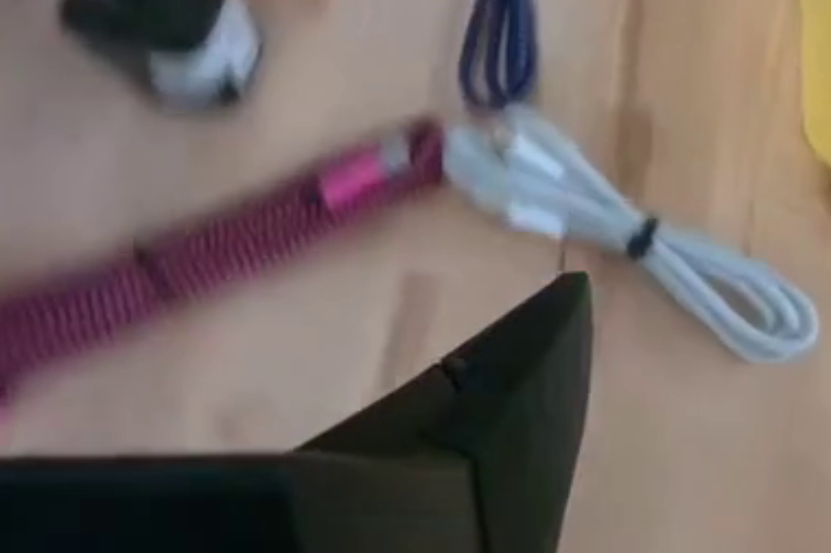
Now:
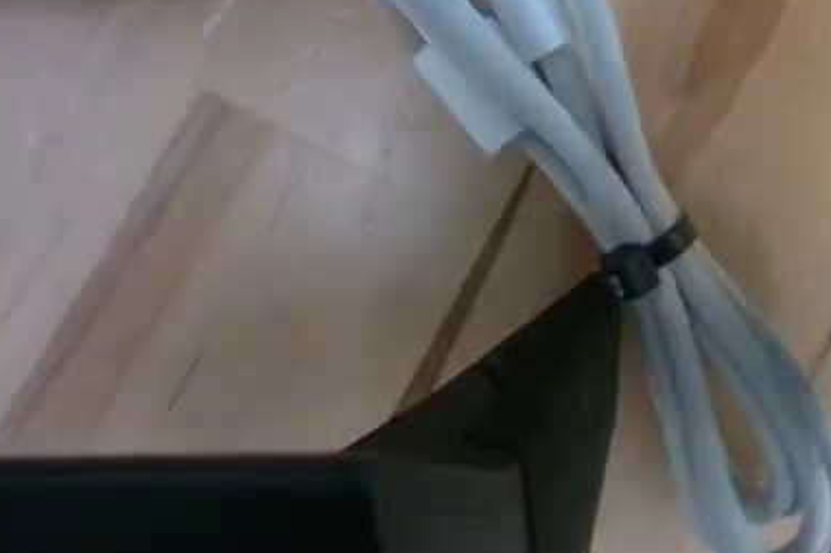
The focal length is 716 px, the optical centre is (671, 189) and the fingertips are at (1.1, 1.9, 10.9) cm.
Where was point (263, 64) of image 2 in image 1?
[425, 250]
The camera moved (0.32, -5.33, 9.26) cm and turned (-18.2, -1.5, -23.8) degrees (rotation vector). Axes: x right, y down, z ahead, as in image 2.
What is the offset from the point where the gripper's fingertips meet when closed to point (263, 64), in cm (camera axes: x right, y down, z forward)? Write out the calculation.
Same point in image 1: (425, 250)
Lens distortion: small
Without the rotation = (425, 250) rotated by (18.2, 1.5, 23.8) degrees = (479, -80)
Disparity in x = 479 - 263 = 216 px
Pixels from centre = 479 - 671 = -192 px
Depth = (focal length · move right - pixels from centre · move ahead) / disparity = (716 · 0.32 - (-192) · 9.26) / 216 = (229.12 - (-1777.92)) / 216 = 2007.04 / 216 = 9.3 cm
Right of the camera = (x - centre x) · depth / focal length = (263 - 671) · 9.3 / 716 = -5.3 cm
Down from the camera = (y - centre y) · depth / focal length = (64 - 189) · 9.3 / 716 = -1.6 cm
Offset = (right, down, depth) - fingertips = (-5.3, -1.6, 9.3) - (1.1, 1.9, 10.9) = (-6.4, -3.5, -1.6) cm
Between the fingers? no
